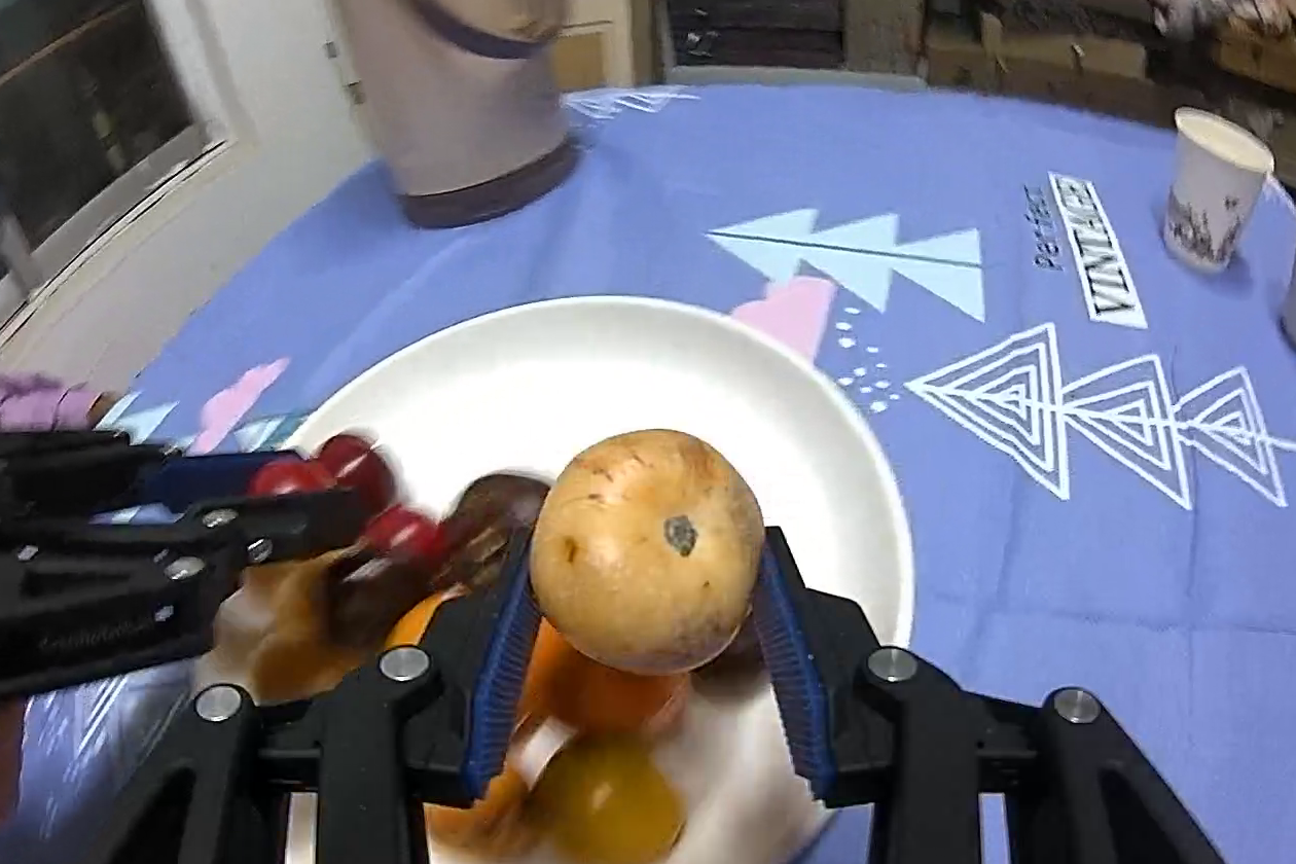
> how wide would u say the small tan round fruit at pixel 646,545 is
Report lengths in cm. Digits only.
3.8
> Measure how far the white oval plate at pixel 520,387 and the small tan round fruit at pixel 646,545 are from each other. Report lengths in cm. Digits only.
19.4
